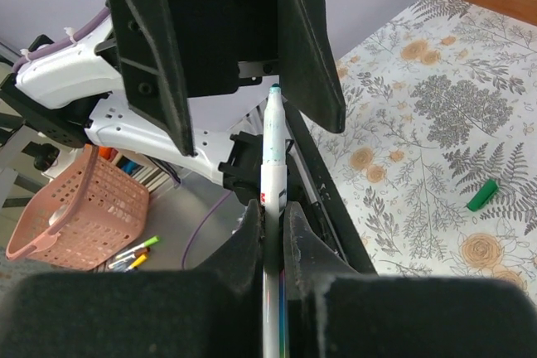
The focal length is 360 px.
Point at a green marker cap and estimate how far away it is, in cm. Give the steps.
Pixel: (485, 194)
Edges: (471, 211), (495, 181)
Size in the image = √((495 − 471)² + (211 − 181)²) = 38 px
Real size ≈ 4.3 cm
Distance from the camera = focal length × real size ÷ size in the image = 360 × 4.3 ÷ 38 = 40.7 cm
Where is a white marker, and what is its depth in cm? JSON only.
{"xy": [273, 175], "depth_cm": 13.4}
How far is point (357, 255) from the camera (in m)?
0.473
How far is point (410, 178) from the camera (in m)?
0.480
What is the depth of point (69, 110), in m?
0.456
